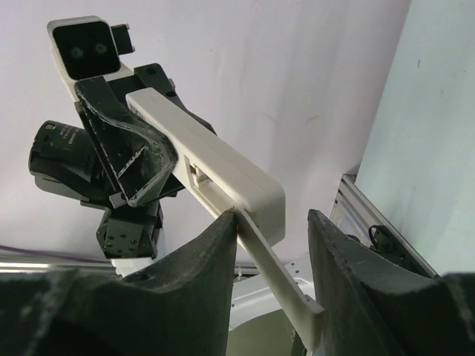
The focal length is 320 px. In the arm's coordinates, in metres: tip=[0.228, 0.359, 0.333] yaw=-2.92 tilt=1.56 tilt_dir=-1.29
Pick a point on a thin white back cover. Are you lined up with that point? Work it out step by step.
Thin white back cover: pixel (277, 280)
Where the gripper would land if lowered straight down: (279, 216)
Offset right in the picture ≈ 0.015 m
Offset up in the picture ≈ -0.036 m
Picture right, in the arm's axes = (cos(yaw), sin(yaw)) = (cos(-2.92), sin(-2.92)) = (-0.976, -0.220)
Picture up, in the arm's axes = (-sin(yaw), cos(yaw)) = (0.220, -0.976)
Move = offset right × picture right + offset up × picture up = 0.015 × (-0.976, -0.220) + (-0.036) × (0.220, -0.976) = (-0.023, 0.032) m
New position = tip + move = (0.228, 0.359) + (-0.023, 0.032) = (0.205, 0.391) m
Length of the move = √((-0.023)² + 0.032²) = 0.039 m
Lined up (within 0.02 m)? 0.039 ≥ 0.02, so no
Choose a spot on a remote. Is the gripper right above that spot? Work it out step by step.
Remote: pixel (209, 159)
Where the gripper would land if lowered straight down: (279, 216)
Offset right in the picture ≈ 0.001 m
Offset up in the picture ≈ 0.025 m
Picture right, in the arm's axes = (cos(yaw), sin(yaw)) = (cos(-2.92), sin(-2.92)) = (-0.976, -0.220)
Picture up, in the arm's axes = (-sin(yaw), cos(yaw)) = (0.220, -0.976)
Move = offset right × picture right + offset up × picture up = 0.001 × (-0.976, -0.220) + 0.025 × (0.220, -0.976) = (0.005, -0.025) m
New position = tip + move = (0.228, 0.359) + (0.005, -0.025) = (0.233, 0.334) m
Length of the move = √(0.005² + (-0.025)²) = 0.025 m
Lined up (within 0.02 m)? 0.025 ≥ 0.02, so no
